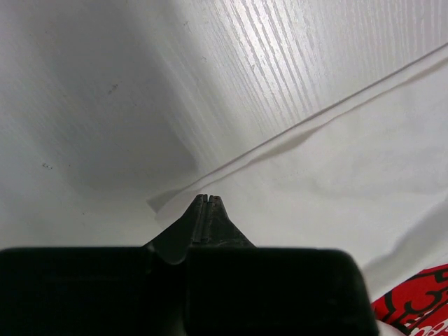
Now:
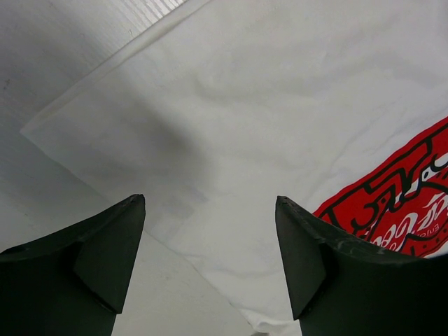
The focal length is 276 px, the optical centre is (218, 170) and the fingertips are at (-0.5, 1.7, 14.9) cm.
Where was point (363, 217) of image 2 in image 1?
[420, 303]
